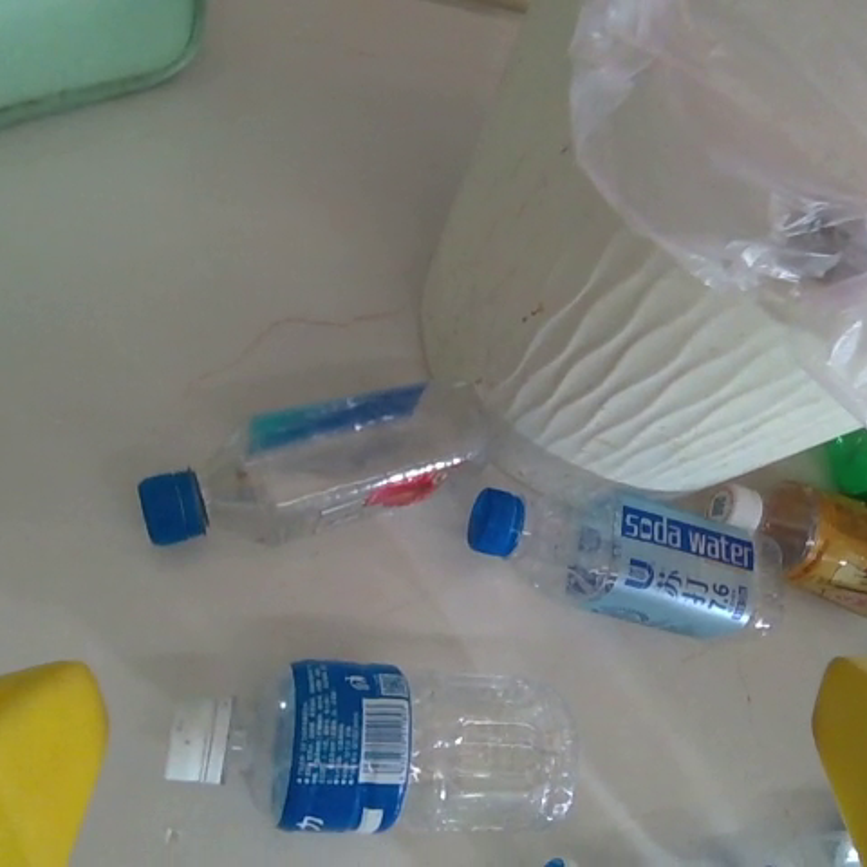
> where's the soda bottle relative to the fingertips? xyz in centimetres, axes x right, y down, z forward
(10.2, 3.1, 24.4)
